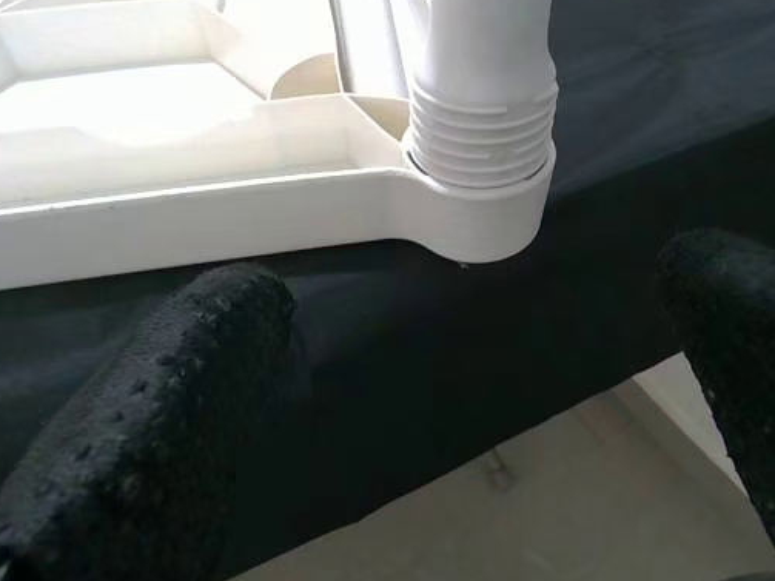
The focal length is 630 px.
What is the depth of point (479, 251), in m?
0.230
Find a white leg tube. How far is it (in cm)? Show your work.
Pixel: (486, 79)
Edges: (431, 13), (548, 24)
Span in the image = sqrt((548 - 431)^2 + (24 - 13)^2) = 118 px
Physical span ≈ 3.5 cm
Distance from the camera = focal length * physical span / span in the image = 630 * 3.5 / 118 = 18.7 cm
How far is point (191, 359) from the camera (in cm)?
6.9
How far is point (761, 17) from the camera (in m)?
0.389
